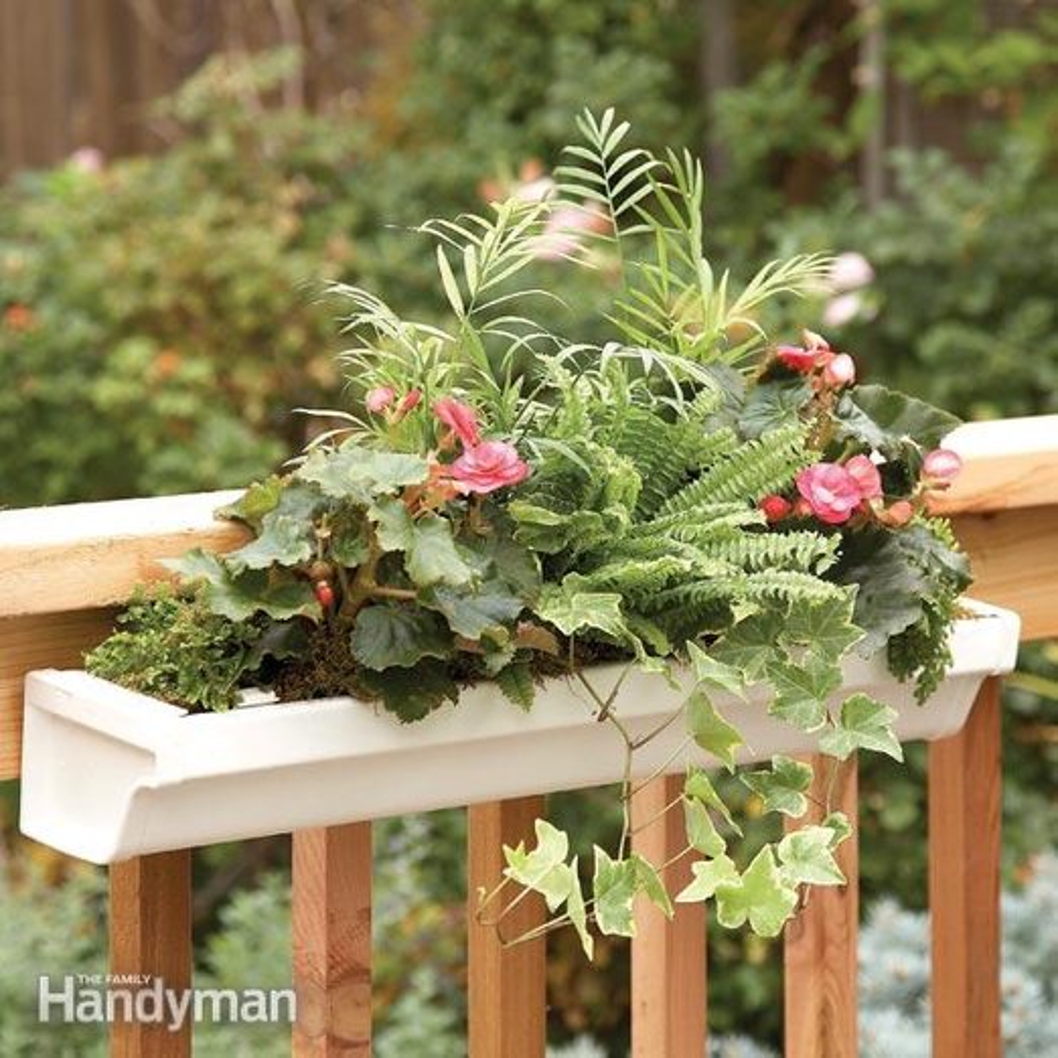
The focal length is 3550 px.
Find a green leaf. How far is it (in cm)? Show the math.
Location: (246, 588)
Opposite edges: (163, 564), (319, 611)
Apparent size = √((319 - 163)² + (611 - 564)²) = 163 px
Real size ≈ 9.3 cm
Distance = focal length × real size / apparent size = 3550 × 9.3 / 163 = 202.5 cm
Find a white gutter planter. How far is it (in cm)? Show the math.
Location: (378, 759)
Opposite edges: (29, 791), (1010, 669)
Apparent size = √((1010 - 29)² + (791 - 669)²) = 989 px
Real size ≈ 57.4 cm
Distance = focal length × real size / apparent size = 3550 × 57.4 / 989 = 206.0 cm
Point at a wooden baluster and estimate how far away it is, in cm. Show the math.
Location: (667, 939)
Opposite edges: (661, 777), (671, 1056)
Apparent size = √((671 - 661)² + (1056 - 777)²) = 279 px
Real size ≈ 18.3 cm
Distance = focal length × real size / apparent size = 3550 × 18.3 / 279 = 232.8 cm
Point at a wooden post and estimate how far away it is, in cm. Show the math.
Location: (487, 955)
Opposite edges: (497, 801), (509, 1056)
Apparent size = √((509 - 497)² + (1056 - 801)²) = 255 px
Real size ≈ 16.2 cm
Distance = focal length × real size / apparent size = 3550 × 16.2 / 255 = 225.5 cm
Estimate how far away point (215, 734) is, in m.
2.004
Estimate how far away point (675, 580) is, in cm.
213.0
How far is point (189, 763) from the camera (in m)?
1.998
